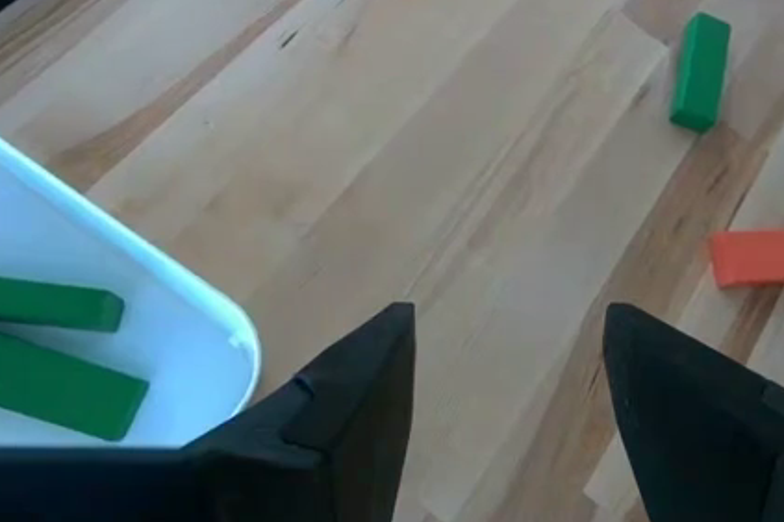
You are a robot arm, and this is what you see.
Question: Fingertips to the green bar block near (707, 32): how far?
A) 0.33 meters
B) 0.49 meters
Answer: A)

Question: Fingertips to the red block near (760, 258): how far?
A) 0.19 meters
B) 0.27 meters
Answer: B)

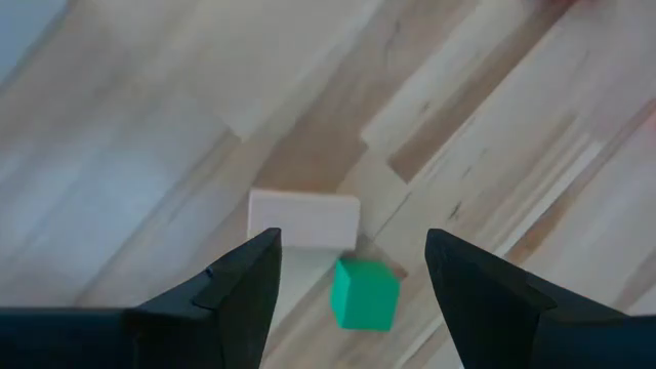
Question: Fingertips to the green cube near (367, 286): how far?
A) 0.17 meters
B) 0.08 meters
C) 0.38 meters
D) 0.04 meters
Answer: B)

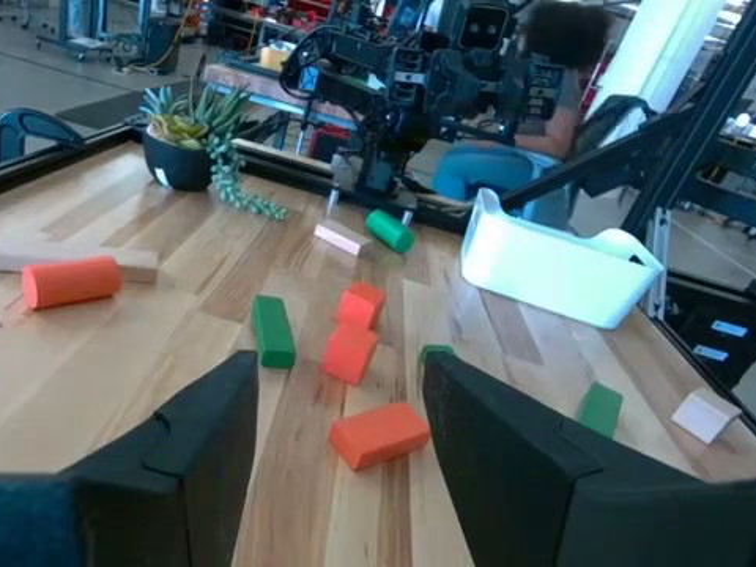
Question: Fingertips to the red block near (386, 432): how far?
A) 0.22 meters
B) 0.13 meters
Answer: A)

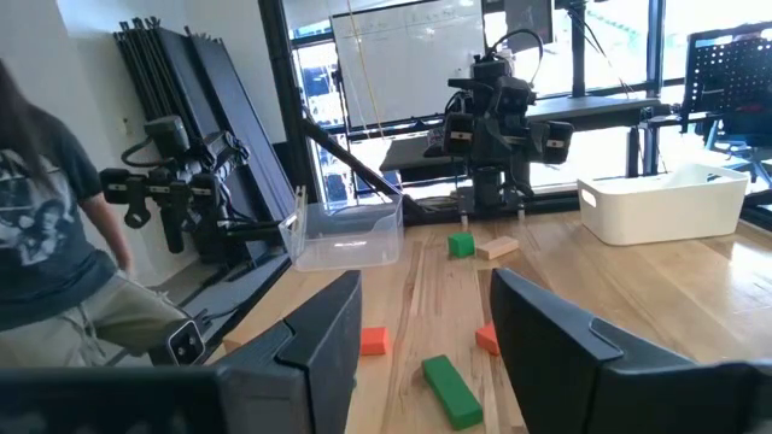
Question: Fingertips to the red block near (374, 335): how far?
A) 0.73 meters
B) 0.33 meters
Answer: B)

